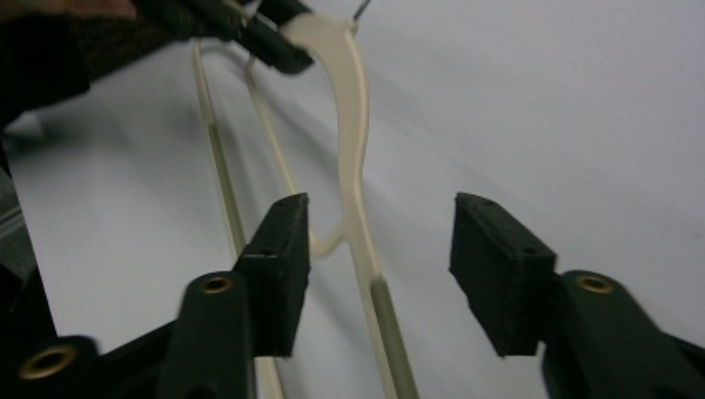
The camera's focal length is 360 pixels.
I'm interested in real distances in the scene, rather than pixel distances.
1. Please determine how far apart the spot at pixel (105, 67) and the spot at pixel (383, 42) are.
Best guess: 0.255 m.
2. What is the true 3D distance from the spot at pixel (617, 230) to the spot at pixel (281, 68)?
That's roughly 0.195 m.
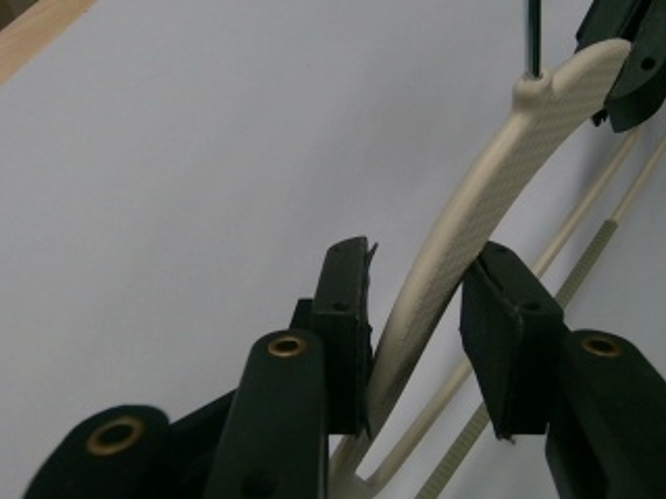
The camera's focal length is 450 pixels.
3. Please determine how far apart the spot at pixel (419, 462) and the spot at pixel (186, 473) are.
Best guess: 0.145 m.
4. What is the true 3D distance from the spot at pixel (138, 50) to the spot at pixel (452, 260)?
That's roughly 0.365 m.
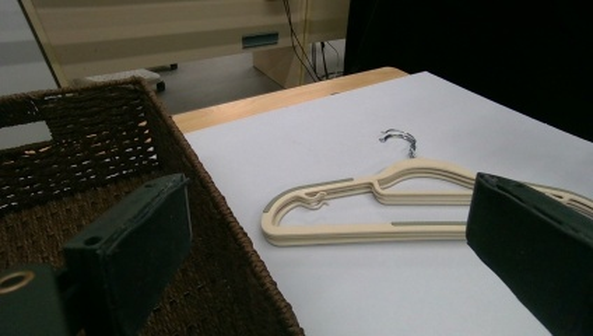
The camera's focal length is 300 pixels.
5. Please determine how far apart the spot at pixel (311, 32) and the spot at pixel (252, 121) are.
Best guess: 1.404 m.
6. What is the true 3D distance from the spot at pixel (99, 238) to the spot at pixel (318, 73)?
That's roughly 2.061 m.
